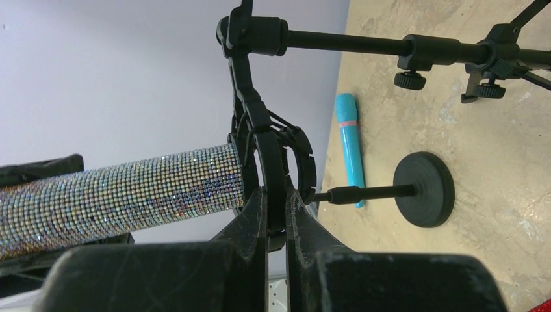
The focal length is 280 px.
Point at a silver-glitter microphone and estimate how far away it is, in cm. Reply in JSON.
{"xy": [67, 210], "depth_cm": 13.6}
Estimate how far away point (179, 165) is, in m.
0.145
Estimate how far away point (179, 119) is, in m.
0.695
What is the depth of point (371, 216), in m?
0.555
